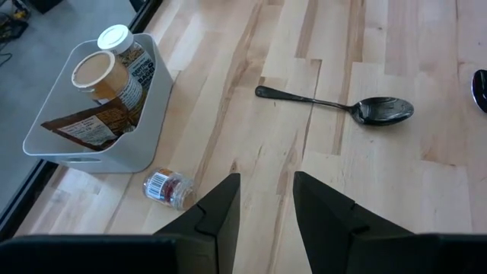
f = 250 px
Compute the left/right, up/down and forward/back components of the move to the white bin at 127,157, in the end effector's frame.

15.8 cm left, 7.0 cm down and 18.3 cm forward

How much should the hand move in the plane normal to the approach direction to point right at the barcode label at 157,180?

11.4 cm left and 8.9 cm down

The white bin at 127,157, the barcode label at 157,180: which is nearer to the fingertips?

the barcode label

